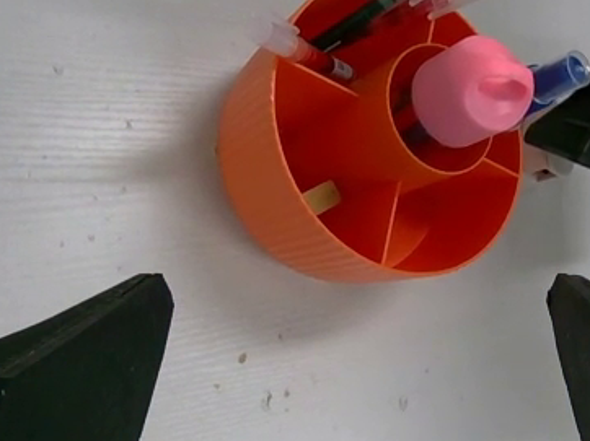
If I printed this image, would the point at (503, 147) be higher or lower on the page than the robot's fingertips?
higher
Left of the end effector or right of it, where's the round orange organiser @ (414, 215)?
right
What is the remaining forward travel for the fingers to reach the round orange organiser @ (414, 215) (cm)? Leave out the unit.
15.8
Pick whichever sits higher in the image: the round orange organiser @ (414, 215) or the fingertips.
the round orange organiser @ (414, 215)
